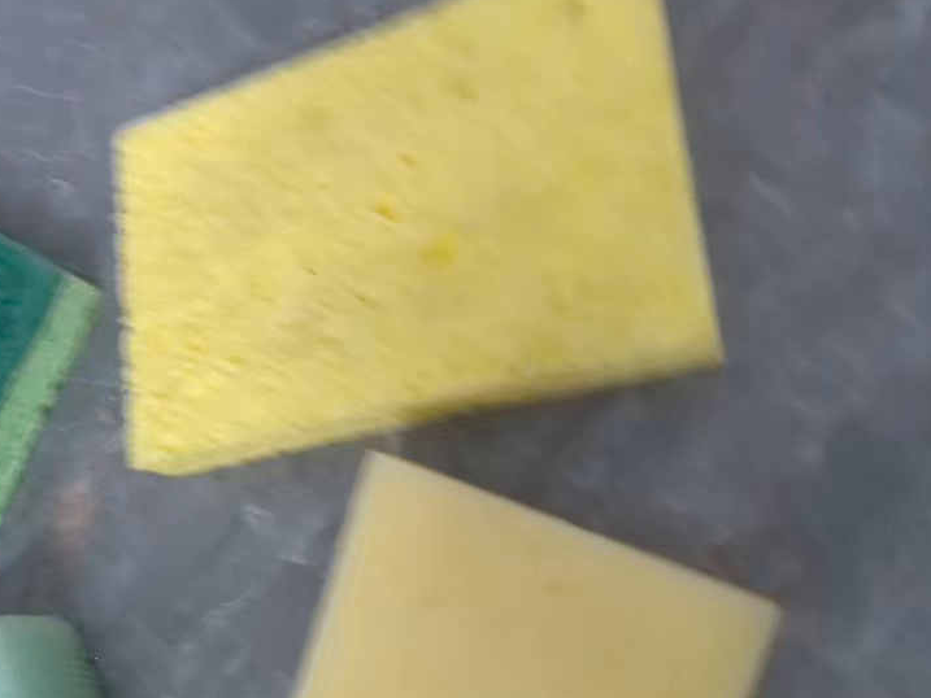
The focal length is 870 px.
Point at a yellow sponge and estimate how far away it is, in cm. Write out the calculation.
Pixel: (414, 239)
Edge pixels: (121, 258), (684, 142)
Size in pixels = √((684 - 121)² + (258 - 142)²) = 575 px
Real size ≈ 12.0 cm
Depth = focal length · real size / size in pixels = 870 · 12.0 / 575 = 18.2 cm
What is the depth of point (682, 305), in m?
0.147
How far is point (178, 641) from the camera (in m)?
0.198
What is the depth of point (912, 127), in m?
0.149
